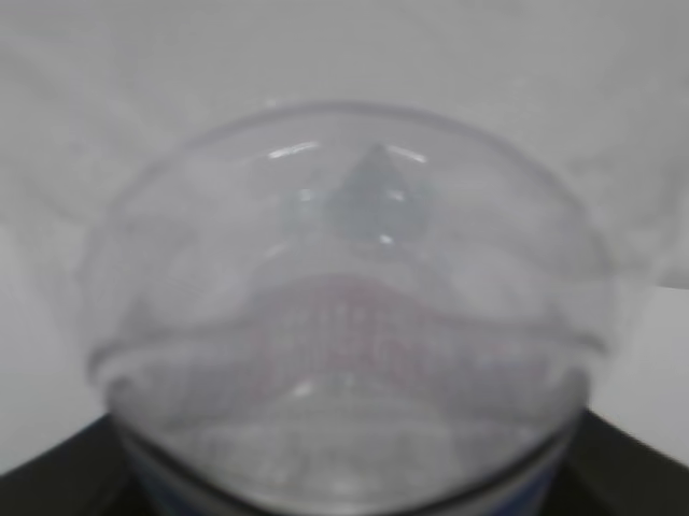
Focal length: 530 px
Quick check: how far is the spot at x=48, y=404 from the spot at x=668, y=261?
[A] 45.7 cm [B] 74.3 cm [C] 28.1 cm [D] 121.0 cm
[C] 28.1 cm
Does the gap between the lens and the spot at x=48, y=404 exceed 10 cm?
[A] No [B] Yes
[B] Yes
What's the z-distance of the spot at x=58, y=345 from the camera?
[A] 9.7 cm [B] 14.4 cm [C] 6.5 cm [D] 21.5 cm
[D] 21.5 cm
